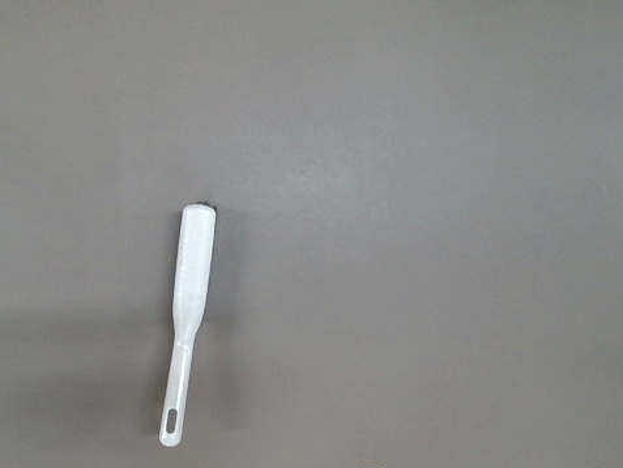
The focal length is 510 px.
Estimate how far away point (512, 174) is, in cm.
62.2
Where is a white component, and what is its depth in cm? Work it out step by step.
Pixel: (197, 217)
Edge pixels: (173, 447), (200, 204)
Apparent span = √((200 − 173)² + (447 − 204)²) = 244 px
Actual span ≈ 27.9 cm
Depth = focal length × actual span ÷ apparent span = 510 × 27.9 ÷ 244 = 58.3 cm
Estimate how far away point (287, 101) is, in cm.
60.6
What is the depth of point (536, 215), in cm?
62.9
